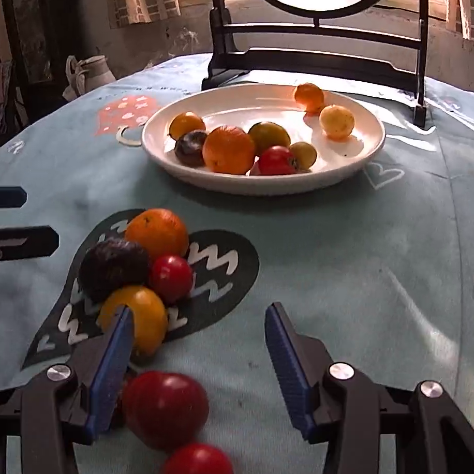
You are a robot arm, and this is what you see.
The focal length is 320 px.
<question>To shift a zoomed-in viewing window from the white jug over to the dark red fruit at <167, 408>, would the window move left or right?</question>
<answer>Right.</answer>
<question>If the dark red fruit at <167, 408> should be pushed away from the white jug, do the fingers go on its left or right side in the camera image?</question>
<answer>Left.</answer>
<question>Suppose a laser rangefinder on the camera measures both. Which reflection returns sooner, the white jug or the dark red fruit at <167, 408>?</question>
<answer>The dark red fruit.</answer>
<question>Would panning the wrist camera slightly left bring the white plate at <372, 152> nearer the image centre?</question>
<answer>No.</answer>
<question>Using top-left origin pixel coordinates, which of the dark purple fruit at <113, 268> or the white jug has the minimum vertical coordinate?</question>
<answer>The white jug.</answer>
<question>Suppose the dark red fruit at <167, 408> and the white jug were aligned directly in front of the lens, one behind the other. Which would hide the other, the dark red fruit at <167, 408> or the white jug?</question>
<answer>The dark red fruit.</answer>
